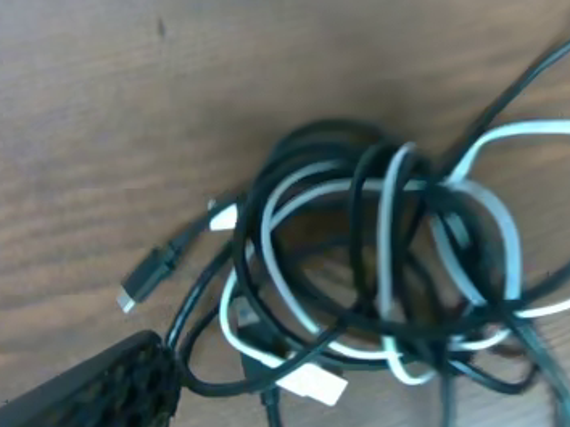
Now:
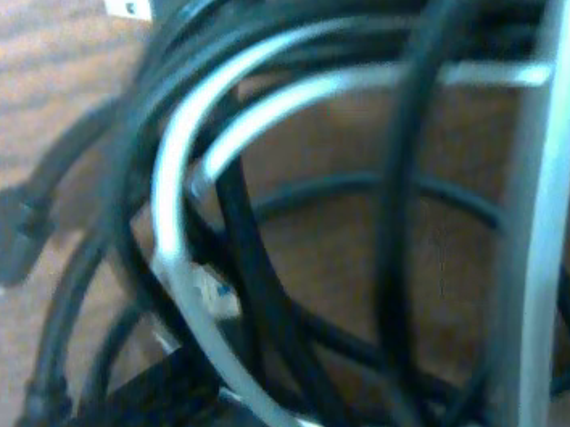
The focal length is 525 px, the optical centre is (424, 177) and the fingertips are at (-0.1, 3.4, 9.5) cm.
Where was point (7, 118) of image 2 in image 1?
[137, 222]
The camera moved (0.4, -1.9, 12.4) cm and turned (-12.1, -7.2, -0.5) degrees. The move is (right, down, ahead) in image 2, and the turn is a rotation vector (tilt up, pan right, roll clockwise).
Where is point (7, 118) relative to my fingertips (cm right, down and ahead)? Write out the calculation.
Match in image 1: (137, 222)
Lens distortion: small
With the camera's turn undone = (137, 222) rotated by (12.1, 7.2, 0.5) degrees = (217, 109)
Disparity in x = 217 − 7 = 210 px
Pixels from centre = 217 − 424 = -207 px
Depth = (focal length × move right − pixels from centre × move ahead) ÷ disparity = (525 × 0.4 − (-207) × 12.4) ÷ 210 = (210 − (-2566.8)) ÷ 210 = 2776.8 ÷ 210 = 13.2 cm
Right of the camera = (x − centre x) × depth ÷ focal length = (7 − 424) × 13.2 ÷ 525 = -10.5 cm
Down from the camera = (y − centre y) × depth ÷ focal length = (118 − 177) × 13.2 ÷ 525 = -1.5 cm
From the fingertips = (right, down, depth) − fingertips = (-10.5, -1.5, 13.2) − (-0.1, 3.4, 9.5) = (-10.4, -4.9, 3.7) cm
Between the fingers? no
